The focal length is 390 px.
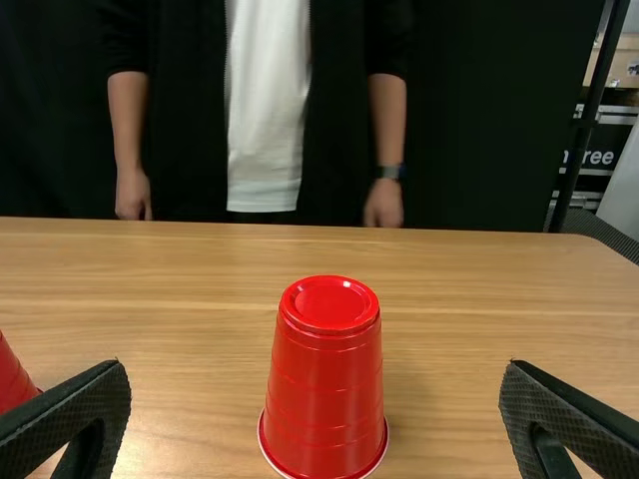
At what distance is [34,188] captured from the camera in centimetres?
81.3

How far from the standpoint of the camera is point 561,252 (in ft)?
1.87

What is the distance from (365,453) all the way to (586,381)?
0.22m

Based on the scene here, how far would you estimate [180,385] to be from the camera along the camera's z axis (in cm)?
32.4

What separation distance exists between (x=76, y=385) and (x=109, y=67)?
30.57 inches

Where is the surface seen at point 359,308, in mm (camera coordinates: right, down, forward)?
(29, 41, 237)

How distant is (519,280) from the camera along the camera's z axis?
494 mm

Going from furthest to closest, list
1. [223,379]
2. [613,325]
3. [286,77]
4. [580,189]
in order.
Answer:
1. [580,189]
2. [286,77]
3. [613,325]
4. [223,379]

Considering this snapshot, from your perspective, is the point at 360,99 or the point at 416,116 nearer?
the point at 360,99

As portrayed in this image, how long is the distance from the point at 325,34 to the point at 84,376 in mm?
637

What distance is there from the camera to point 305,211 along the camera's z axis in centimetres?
71.6

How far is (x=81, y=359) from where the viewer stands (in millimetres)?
347

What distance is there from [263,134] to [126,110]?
0.889ft

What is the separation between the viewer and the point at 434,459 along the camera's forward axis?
0.27 m

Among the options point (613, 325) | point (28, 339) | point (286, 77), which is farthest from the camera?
point (286, 77)

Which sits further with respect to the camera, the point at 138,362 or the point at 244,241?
the point at 244,241

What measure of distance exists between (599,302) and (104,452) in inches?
21.01

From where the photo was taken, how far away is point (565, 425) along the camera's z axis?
7.0cm

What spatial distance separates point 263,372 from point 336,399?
0.12 meters

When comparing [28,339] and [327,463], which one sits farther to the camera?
[28,339]

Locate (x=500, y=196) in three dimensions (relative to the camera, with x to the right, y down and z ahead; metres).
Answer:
(0.352, -0.085, 0.724)

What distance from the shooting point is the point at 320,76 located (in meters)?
0.62

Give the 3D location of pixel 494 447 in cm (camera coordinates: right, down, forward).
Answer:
(13.2, 15.1, 27.9)
